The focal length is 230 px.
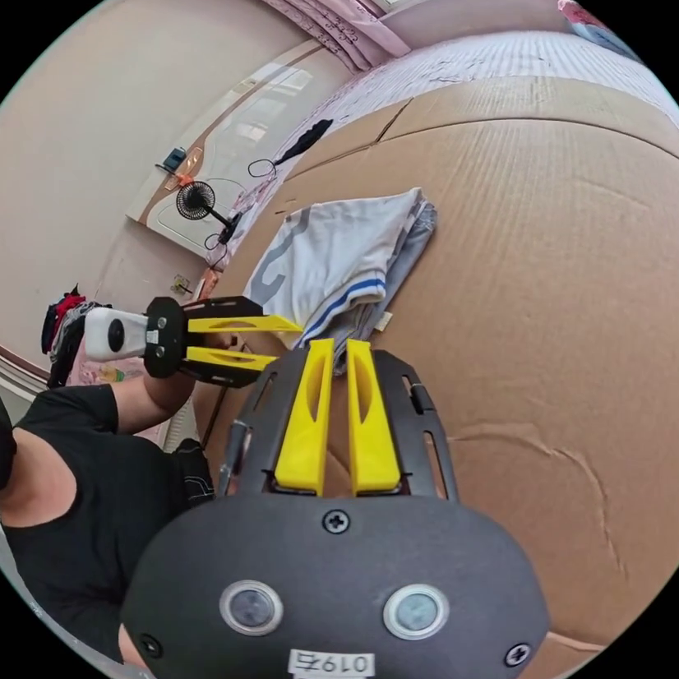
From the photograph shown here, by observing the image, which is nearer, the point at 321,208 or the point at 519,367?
the point at 519,367

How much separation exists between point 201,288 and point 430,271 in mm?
1327

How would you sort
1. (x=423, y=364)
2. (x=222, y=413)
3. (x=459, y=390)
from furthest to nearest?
(x=222, y=413) > (x=423, y=364) > (x=459, y=390)

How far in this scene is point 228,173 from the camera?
1.20 m

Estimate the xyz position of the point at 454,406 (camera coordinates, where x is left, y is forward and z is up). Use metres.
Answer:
(-0.089, 0.163, -0.051)

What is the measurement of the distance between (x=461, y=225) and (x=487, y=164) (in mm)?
119

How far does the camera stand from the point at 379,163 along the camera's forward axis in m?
0.38

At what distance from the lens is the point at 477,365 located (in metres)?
0.16

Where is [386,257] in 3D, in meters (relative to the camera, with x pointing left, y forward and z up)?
(-0.048, 0.222, 0.082)

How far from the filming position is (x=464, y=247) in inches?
8.07

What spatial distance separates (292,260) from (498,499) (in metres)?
0.42

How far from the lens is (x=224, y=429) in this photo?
39.8 cm

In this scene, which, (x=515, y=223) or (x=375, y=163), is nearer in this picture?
(x=515, y=223)

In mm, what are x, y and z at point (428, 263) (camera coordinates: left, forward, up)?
(-95, 228, 81)

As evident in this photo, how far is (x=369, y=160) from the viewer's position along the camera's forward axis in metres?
0.42

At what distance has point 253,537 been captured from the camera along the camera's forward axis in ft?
0.12

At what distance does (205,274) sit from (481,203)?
1.54 m

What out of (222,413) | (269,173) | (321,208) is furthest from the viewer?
(269,173)

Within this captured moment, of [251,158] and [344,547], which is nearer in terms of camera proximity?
[344,547]

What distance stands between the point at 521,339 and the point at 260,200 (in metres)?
1.23

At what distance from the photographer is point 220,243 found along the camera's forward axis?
43.53 inches

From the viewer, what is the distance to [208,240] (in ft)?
4.28

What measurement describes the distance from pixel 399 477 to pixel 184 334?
24.4cm
